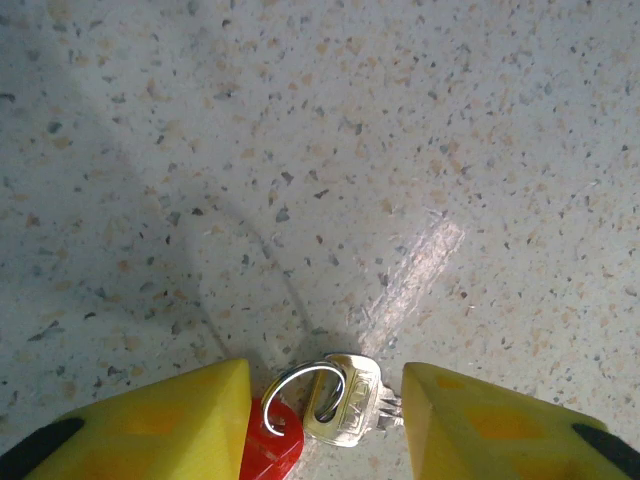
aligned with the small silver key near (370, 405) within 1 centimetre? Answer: no
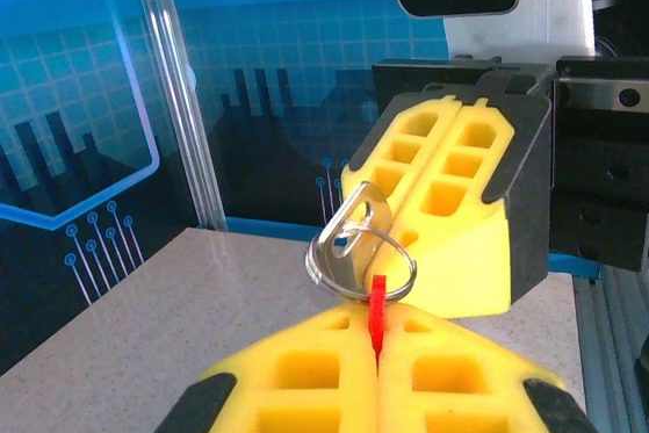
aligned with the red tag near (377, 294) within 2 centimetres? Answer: yes
